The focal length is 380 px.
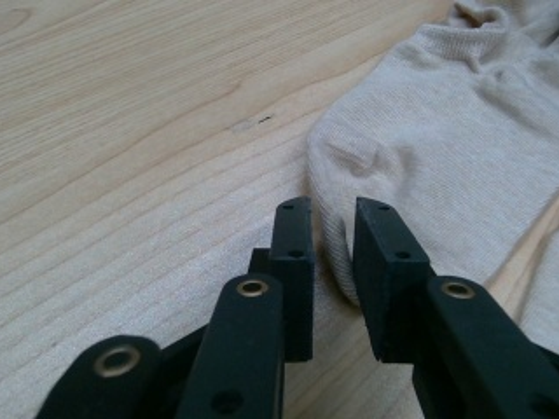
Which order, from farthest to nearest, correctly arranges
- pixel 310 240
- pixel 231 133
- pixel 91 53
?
pixel 91 53
pixel 231 133
pixel 310 240

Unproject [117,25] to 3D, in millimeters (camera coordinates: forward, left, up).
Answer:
(170, 72, 82)

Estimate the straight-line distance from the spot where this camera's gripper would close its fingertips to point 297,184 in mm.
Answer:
20

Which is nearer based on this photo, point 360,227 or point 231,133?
point 360,227

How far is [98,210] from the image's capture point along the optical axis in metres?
0.120

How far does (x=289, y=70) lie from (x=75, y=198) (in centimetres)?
9.4

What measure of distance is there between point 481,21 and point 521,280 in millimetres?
134

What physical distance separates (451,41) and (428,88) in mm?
35

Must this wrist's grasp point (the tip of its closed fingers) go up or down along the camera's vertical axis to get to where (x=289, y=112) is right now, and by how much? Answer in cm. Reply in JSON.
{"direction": "up", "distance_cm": 4.5}

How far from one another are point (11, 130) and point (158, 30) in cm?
7.3

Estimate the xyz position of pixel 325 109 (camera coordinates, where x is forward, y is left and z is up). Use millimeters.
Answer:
(144, -18, 38)

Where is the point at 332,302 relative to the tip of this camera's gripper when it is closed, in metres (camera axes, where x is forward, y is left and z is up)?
(-0.013, 0.000, -0.017)

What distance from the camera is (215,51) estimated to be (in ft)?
0.534

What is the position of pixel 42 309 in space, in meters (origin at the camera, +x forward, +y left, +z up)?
(0.103, 0.063, -0.027)

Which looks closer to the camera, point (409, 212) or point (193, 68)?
point (409, 212)

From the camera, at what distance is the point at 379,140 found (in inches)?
5.05

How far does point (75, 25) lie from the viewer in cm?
16.9

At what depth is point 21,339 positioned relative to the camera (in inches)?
3.91

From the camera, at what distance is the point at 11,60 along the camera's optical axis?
15.5 centimetres

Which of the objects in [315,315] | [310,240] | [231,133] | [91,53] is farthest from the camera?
[91,53]

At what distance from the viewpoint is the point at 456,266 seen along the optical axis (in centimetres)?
9.8

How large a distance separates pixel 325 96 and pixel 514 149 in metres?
0.072

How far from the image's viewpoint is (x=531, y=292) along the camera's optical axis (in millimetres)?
109

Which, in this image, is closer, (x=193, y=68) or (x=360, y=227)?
(x=360, y=227)

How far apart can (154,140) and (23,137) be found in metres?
0.045

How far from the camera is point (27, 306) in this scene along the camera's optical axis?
0.104 metres

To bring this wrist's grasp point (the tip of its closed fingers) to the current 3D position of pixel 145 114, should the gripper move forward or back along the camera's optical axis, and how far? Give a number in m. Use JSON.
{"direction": "forward", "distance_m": 0.029}
